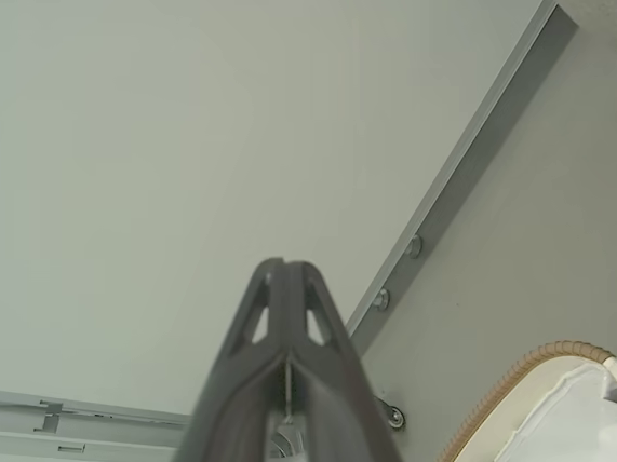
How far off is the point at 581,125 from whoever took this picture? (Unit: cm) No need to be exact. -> approx. 63 centimetres
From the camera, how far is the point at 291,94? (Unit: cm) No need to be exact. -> approx. 62 centimetres
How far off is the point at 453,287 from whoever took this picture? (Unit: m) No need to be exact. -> approx. 0.76 metres
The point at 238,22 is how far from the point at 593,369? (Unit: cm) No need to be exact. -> approx. 46 centimetres
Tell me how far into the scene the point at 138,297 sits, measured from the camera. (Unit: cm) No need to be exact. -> approx. 73 centimetres
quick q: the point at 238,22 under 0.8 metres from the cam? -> yes
